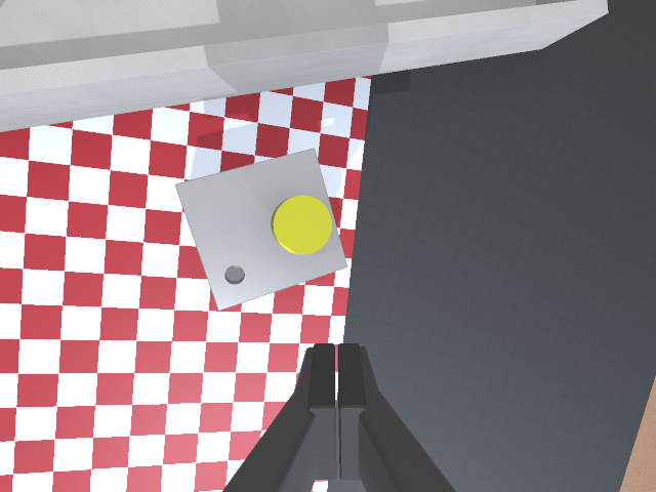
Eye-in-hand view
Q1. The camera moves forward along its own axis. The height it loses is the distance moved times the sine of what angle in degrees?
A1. 75 degrees

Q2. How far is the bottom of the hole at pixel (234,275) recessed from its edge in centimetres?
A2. 1.0 cm

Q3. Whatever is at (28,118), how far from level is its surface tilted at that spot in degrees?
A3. 90 degrees

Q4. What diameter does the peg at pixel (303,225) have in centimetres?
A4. 2.8 cm

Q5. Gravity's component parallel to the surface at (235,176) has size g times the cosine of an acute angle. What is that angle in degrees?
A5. 90 degrees

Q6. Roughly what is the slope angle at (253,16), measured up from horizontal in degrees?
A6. 0 degrees

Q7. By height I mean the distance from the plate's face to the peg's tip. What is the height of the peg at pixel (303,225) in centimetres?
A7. 1.4 cm

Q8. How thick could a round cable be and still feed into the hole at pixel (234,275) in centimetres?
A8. 1.0 cm

